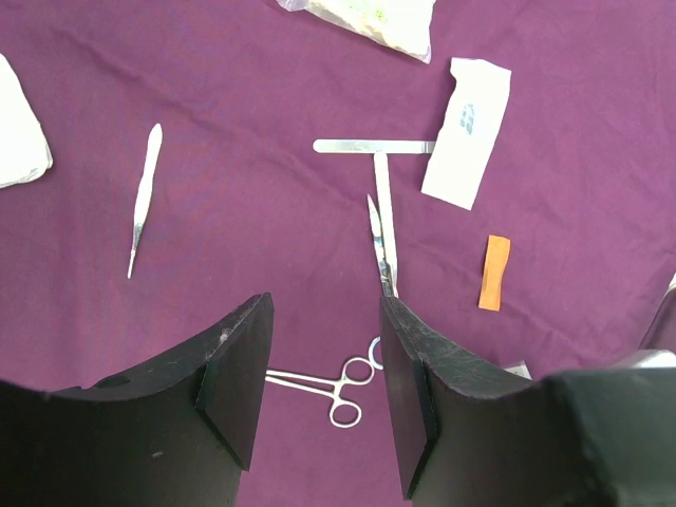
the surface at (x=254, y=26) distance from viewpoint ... 11 inches
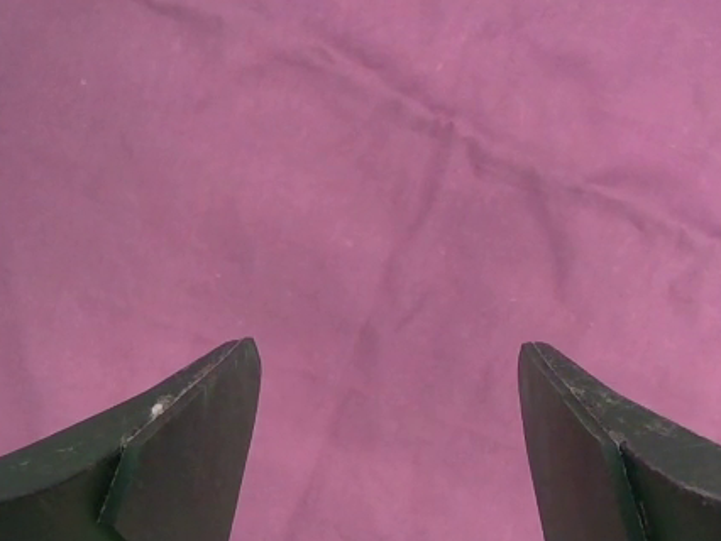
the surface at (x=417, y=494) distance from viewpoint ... 12 inches
